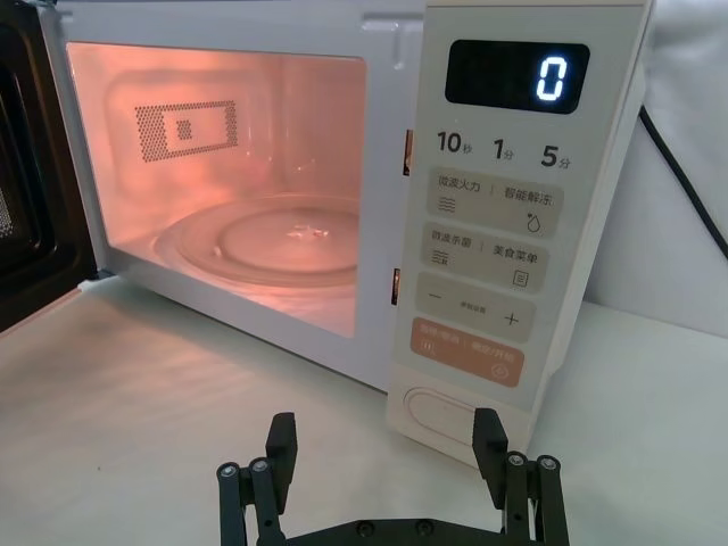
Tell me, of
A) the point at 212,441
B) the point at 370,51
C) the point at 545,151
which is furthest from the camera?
the point at 212,441

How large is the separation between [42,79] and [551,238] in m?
0.41

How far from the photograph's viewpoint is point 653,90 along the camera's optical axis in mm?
400

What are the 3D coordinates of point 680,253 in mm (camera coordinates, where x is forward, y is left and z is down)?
(431, -304, -26)

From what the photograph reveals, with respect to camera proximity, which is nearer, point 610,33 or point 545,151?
point 610,33

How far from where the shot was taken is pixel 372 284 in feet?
0.82

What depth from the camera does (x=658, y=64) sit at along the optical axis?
391 millimetres

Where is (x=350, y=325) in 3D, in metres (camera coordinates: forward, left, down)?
(0.320, 0.012, 0.033)

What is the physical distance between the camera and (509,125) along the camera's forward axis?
0.18m

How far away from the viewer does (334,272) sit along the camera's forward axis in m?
0.40

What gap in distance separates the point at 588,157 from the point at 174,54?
446mm

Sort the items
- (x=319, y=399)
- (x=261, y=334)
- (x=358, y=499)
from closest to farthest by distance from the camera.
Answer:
(x=358, y=499), (x=319, y=399), (x=261, y=334)

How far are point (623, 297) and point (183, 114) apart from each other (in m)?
0.52

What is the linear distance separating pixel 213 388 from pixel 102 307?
0.18 meters

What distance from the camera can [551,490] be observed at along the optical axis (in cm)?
14.2

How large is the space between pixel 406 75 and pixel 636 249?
36.7cm

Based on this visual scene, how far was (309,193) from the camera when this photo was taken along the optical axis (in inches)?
24.02

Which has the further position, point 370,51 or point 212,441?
point 212,441

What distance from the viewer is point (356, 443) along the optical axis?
289 millimetres

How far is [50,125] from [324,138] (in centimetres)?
30.4

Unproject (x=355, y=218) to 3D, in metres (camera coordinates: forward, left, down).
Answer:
(0.526, 0.014, -0.072)

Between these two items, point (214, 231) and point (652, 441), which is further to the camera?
point (214, 231)

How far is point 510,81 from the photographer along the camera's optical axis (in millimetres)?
175
